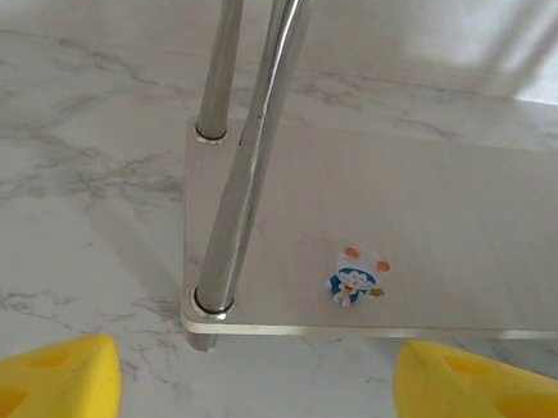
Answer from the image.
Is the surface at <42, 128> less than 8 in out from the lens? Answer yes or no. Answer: no
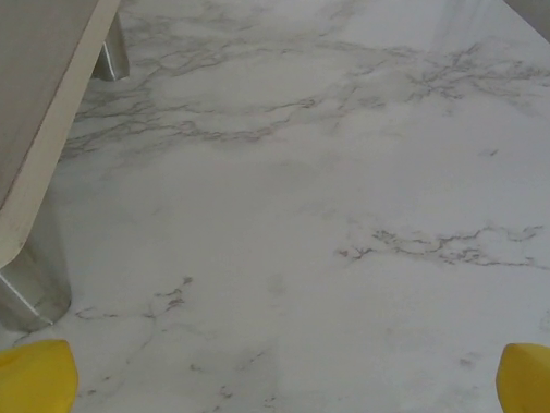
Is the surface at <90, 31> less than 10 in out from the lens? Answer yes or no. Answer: yes
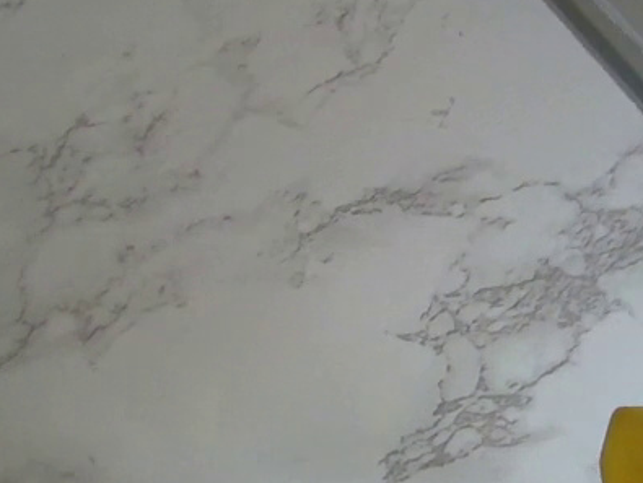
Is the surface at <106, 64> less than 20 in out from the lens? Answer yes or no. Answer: yes
